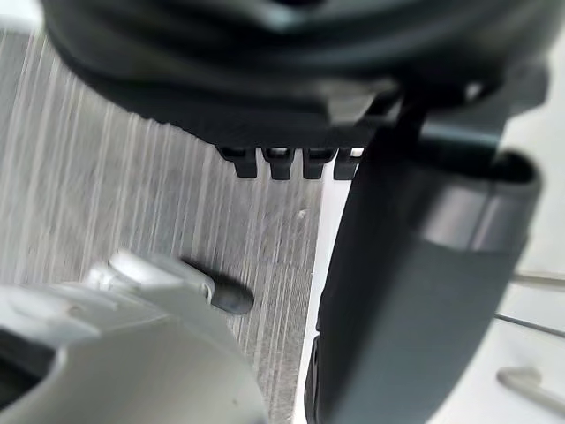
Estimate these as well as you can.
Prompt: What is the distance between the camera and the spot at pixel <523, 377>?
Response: 6.4 inches

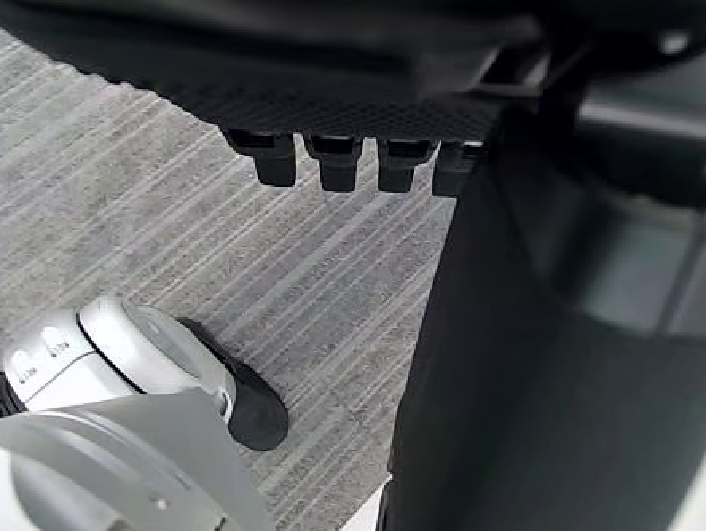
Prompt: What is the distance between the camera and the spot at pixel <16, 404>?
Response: 11.1 inches

